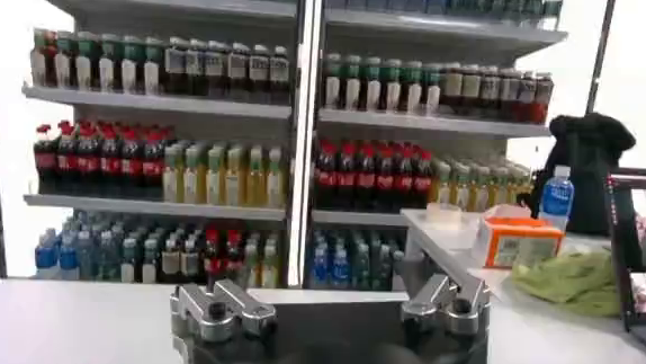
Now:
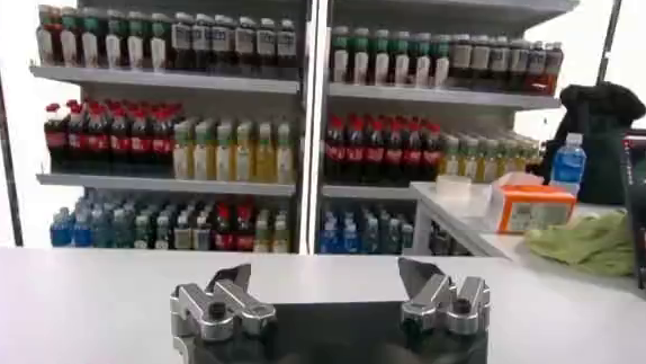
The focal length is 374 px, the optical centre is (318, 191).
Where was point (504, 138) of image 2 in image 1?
[496, 165]
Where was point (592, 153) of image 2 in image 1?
[580, 186]
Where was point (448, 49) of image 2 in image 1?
[439, 77]
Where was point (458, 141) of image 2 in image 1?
[450, 168]
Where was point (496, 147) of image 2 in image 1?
[488, 174]
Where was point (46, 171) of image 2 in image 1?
[34, 192]
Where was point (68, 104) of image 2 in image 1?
[59, 125]
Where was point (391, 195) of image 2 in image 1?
[381, 221]
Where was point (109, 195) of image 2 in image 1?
[98, 217]
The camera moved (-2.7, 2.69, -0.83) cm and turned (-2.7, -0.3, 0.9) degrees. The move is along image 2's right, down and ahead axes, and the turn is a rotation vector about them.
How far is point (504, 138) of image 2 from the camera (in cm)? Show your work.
In image 1: (496, 165)
Lens distortion: small
Corrected for the turn = (496, 165) rotated by (2.7, 0.3, -0.9) degrees = (499, 144)
Disparity in y = 144 − 138 = 6 px, too small to triangulate
Depth ≈ 147.5 cm
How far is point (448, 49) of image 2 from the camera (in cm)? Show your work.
In image 1: (439, 77)
Lens distortion: small
Corrected for the turn = (439, 77) rotated by (2.7, 0.3, -0.9) degrees = (441, 55)
Disparity in x = 441 − 448 = -7 px, too small to triangulate
Depth ≈ 130.8 cm
